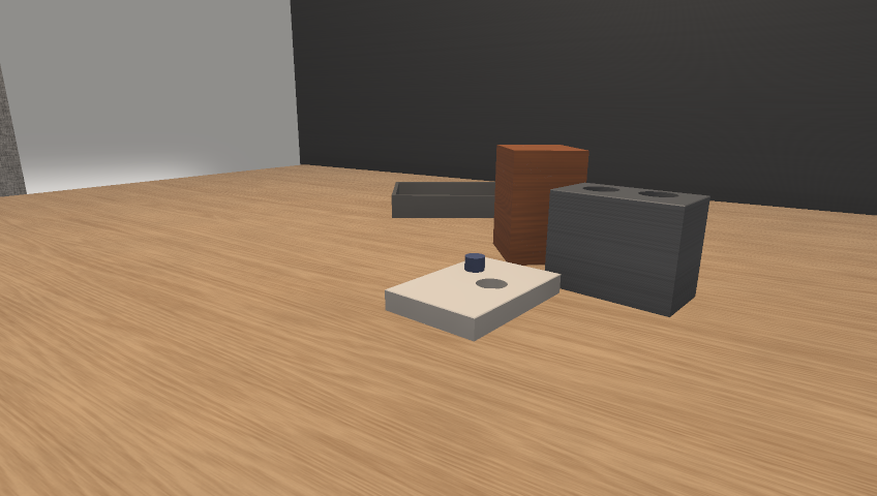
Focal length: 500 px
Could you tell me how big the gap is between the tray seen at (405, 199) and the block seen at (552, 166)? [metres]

0.11 meters

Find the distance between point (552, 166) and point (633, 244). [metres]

0.10 meters

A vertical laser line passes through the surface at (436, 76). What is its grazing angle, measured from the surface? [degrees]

0°

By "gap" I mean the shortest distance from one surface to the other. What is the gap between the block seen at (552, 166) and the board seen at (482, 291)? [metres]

0.03 meters

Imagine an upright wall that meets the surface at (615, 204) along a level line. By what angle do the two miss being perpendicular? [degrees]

89°

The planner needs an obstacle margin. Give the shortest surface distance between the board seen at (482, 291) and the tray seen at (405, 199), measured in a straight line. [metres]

0.20 meters

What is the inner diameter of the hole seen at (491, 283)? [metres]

0.02 meters

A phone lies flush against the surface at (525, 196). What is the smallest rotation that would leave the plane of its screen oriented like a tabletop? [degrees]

90°

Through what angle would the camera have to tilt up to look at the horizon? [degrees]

15°

